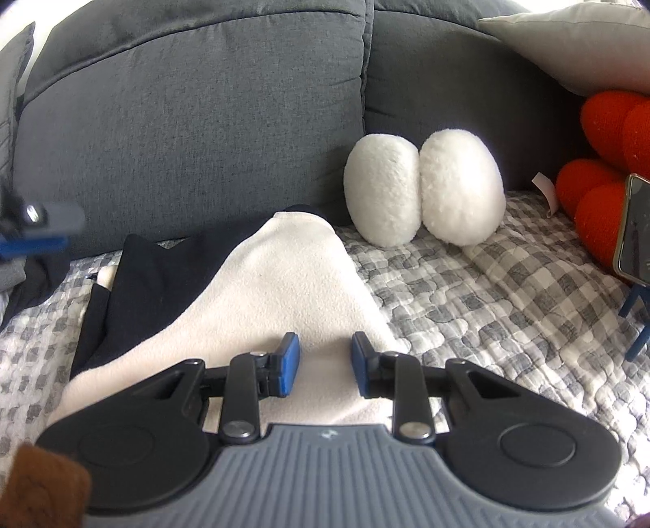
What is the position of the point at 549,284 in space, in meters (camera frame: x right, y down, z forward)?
(0.187, 0.012, 0.202)

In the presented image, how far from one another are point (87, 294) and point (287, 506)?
318 mm

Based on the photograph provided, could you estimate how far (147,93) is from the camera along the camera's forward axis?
25.6 cm

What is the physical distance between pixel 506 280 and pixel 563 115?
1.144 ft

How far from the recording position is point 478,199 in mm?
229

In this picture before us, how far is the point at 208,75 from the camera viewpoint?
0.265 m

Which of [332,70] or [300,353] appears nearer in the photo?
[300,353]

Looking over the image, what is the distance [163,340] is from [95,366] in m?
0.049

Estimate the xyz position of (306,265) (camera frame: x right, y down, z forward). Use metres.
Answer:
(-0.013, -0.002, 0.196)

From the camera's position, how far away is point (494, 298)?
0.219m

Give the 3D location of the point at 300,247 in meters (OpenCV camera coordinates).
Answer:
(-0.018, -0.015, 0.211)

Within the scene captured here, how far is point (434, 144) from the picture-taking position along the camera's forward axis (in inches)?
9.26

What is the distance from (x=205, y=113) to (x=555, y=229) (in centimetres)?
43.8

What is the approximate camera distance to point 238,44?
265 millimetres

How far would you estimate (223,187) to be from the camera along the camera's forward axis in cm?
30.1

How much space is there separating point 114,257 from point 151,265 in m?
0.150

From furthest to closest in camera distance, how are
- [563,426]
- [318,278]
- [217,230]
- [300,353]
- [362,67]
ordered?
[362,67] → [217,230] → [318,278] → [300,353] → [563,426]

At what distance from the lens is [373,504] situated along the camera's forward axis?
0.122ft

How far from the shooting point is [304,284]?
184 mm

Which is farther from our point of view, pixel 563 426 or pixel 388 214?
pixel 388 214

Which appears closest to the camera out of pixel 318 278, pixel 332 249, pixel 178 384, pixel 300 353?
pixel 178 384

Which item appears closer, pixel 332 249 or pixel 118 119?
pixel 332 249

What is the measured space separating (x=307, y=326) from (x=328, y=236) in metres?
0.084
